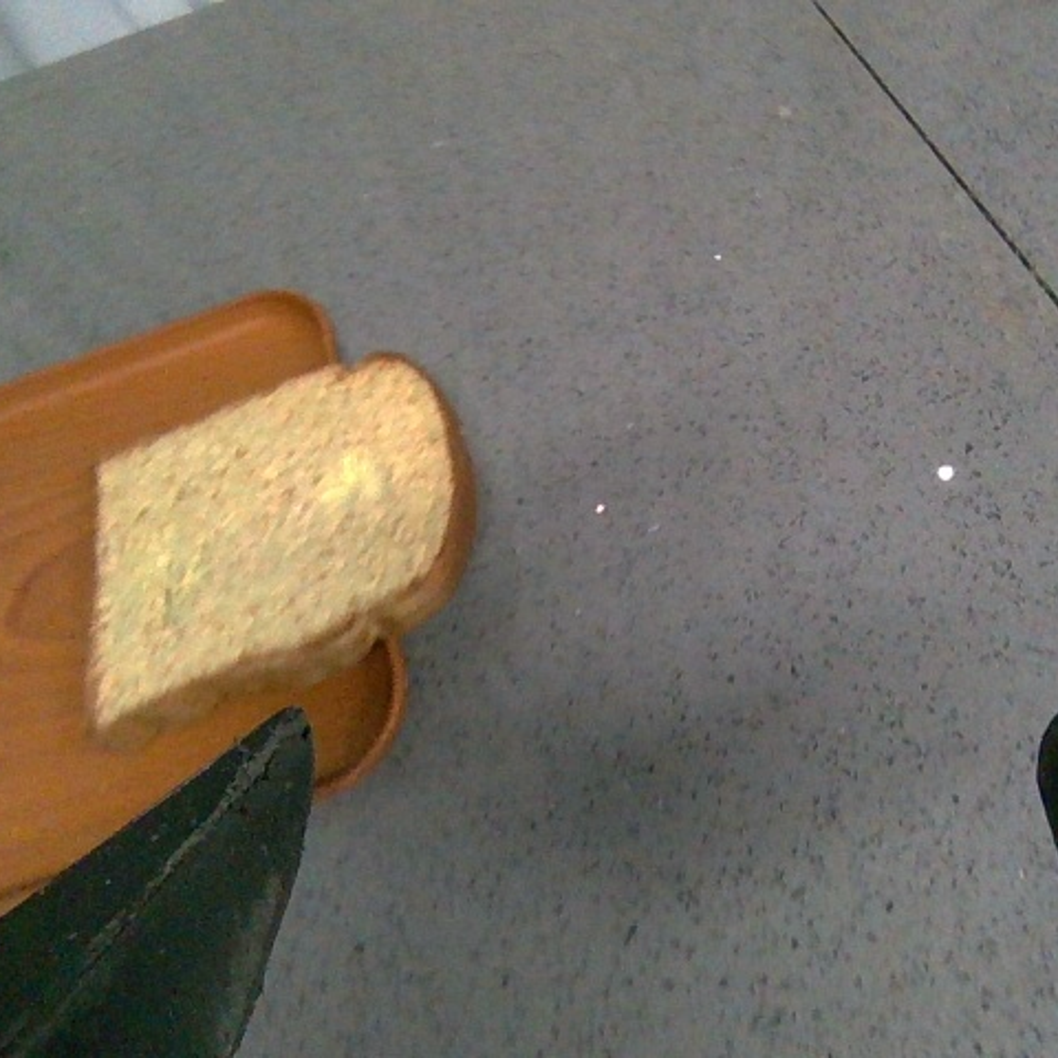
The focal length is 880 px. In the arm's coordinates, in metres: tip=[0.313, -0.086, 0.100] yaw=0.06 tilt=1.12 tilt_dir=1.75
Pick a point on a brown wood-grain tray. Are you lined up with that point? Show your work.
Brown wood-grain tray: at (9, 792)
Spot straight below the gripper: (780, 952)
Offset right in the image ≈ -0.250 m
Offset up in the image ≈ 0.052 m
Image right, in the arm's axes = (cos(yaw), sin(yaw)) = (cos(0.06), sin(0.06)) = (0.998, 0.060)
Image up, in the arm's axes = (-sin(yaw), cos(yaw)) = (-0.060, 0.998)
Move = offset right · image right + offset up · image up = -0.250 · (0.998, 0.060) + 0.052 · (-0.060, 0.998) = (-0.253, 0.037) m
New position = tip + move = (0.313, -0.086) + (-0.253, 0.037) = (0.060, -0.049) m
Distance to move = √((-0.253)² + 0.037²) = 0.256 m
Lined up (within 0.02 m)? 0.256 ≥ 0.02, so no
